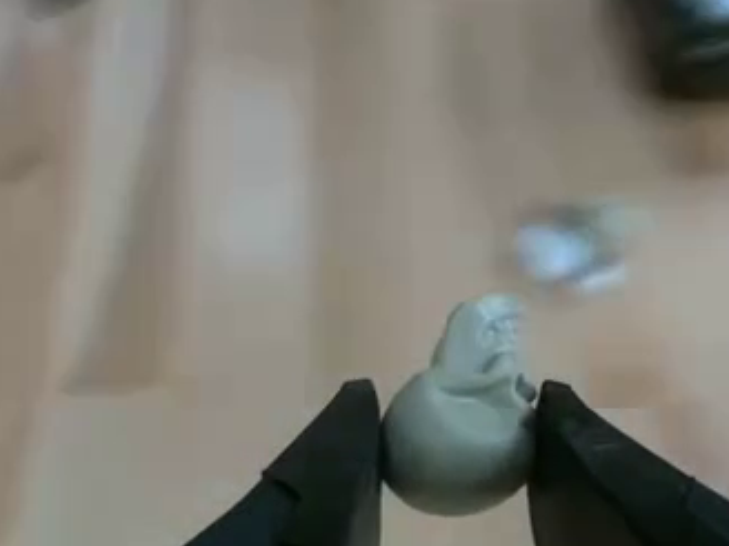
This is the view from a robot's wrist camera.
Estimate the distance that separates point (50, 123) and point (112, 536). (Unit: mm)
about 173 mm

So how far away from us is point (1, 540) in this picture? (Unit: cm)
about 21.8 cm

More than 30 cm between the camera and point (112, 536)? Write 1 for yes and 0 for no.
0

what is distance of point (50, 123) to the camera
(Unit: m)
about 0.305 m

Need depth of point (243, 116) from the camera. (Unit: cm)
about 30.5 cm

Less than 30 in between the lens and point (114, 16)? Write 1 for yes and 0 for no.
1

